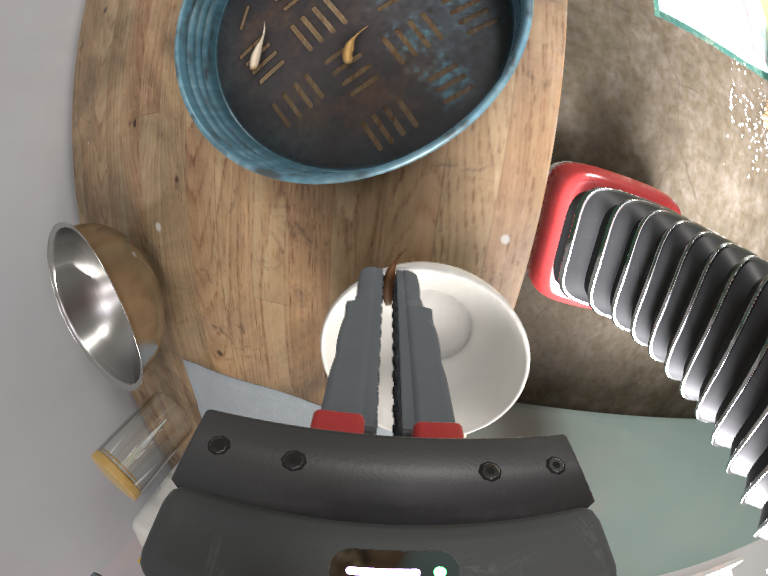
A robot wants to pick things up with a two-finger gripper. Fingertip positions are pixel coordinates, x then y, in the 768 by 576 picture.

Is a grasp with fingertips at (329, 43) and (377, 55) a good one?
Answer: Yes

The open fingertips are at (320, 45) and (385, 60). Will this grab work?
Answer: Yes

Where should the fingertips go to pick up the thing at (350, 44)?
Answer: [[330, 45], [375, 53]]

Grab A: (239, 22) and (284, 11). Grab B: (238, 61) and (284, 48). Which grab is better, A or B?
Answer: B

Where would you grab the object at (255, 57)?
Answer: [[246, 53], [274, 52]]

